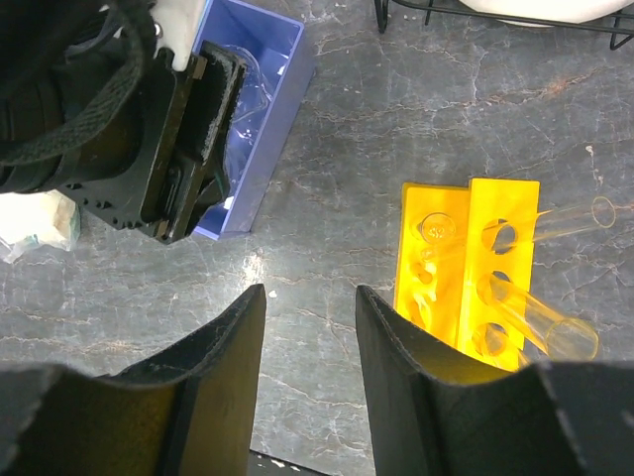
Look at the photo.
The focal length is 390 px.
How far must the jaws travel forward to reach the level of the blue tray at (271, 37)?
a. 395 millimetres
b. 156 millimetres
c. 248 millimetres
c. 248 millimetres

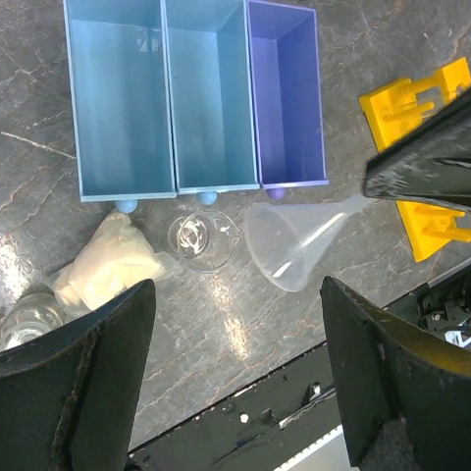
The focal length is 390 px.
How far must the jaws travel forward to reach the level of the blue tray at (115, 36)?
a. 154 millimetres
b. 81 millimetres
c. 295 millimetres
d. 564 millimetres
c. 295 millimetres

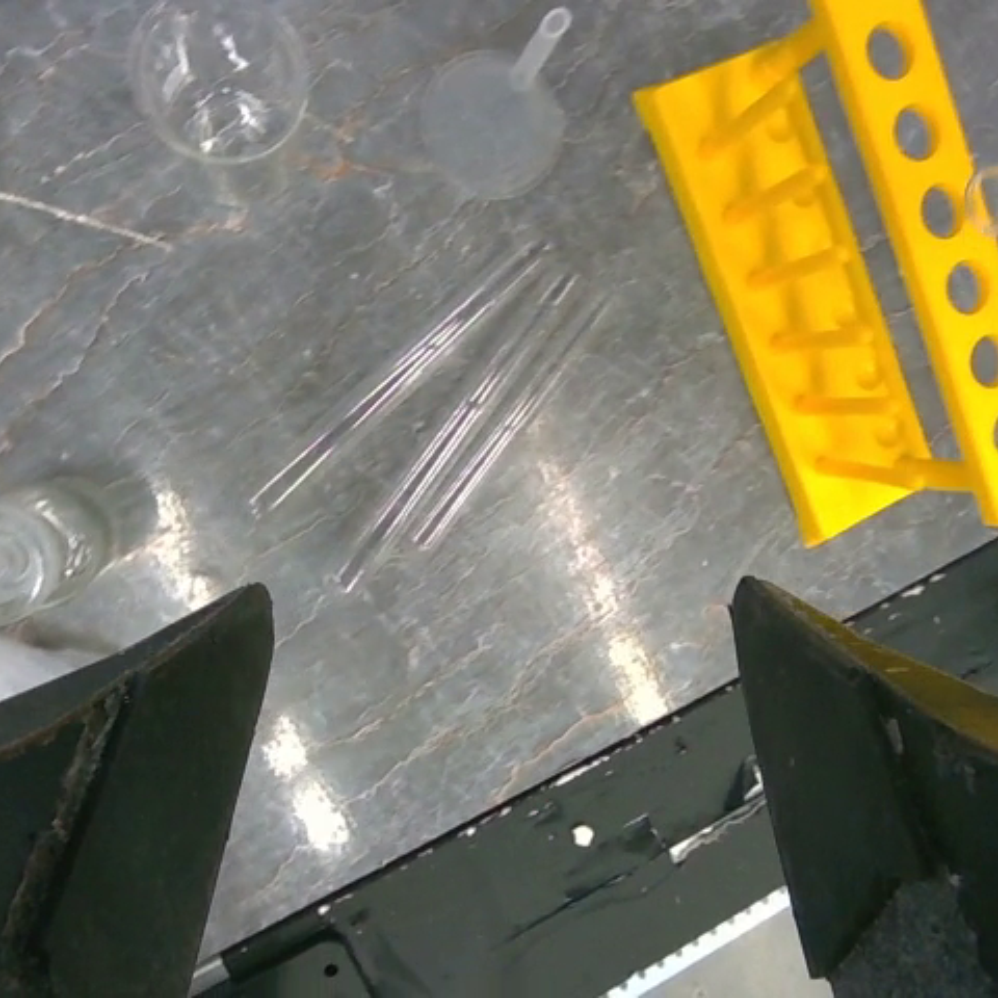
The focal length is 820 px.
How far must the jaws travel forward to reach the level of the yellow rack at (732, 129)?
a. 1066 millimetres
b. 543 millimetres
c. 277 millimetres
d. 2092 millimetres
c. 277 millimetres

